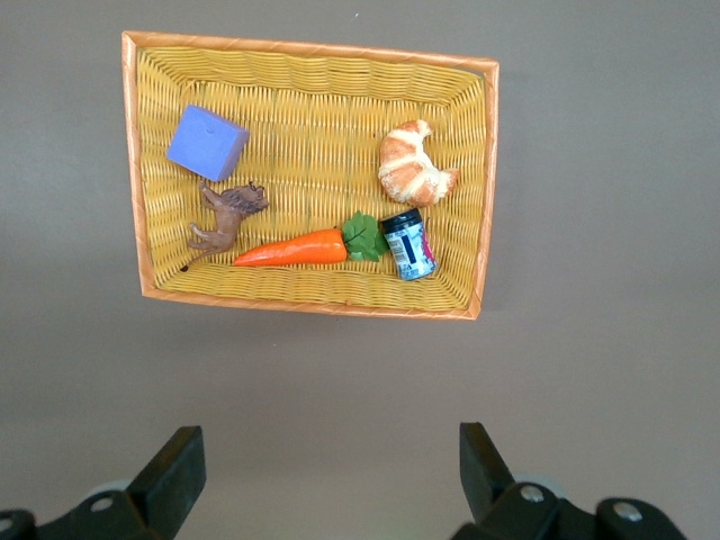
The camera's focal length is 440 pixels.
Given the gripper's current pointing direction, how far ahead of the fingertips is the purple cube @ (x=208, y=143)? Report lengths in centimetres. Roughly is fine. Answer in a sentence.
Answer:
Along where the gripper points, the separation between its tips and the purple cube @ (x=208, y=143) is 32cm.
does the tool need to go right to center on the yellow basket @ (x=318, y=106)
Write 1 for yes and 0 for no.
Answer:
0
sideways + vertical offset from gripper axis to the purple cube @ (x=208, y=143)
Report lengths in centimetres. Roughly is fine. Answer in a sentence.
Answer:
In the gripper's frame, pointing the fingers straight at the purple cube @ (x=208, y=143) calls for a shift of 15cm to the left and 16cm up.
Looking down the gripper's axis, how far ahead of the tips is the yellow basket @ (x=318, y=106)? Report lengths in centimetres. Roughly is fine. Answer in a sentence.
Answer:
Depth-wise, along the approach, the yellow basket @ (x=318, y=106) lies in front of the fingers by 38cm.
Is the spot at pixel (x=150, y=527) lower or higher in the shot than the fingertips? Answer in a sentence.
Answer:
In the shot, the spot at pixel (x=150, y=527) appears lower than the fingertips.
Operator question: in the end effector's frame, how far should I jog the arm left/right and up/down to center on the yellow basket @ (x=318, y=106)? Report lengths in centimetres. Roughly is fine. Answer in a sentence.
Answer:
In the gripper's frame, pointing the fingers straight at the yellow basket @ (x=318, y=106) calls for a shift of 4cm to the left and 21cm up.
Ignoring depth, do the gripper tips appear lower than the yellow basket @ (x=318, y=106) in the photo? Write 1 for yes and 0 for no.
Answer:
1.
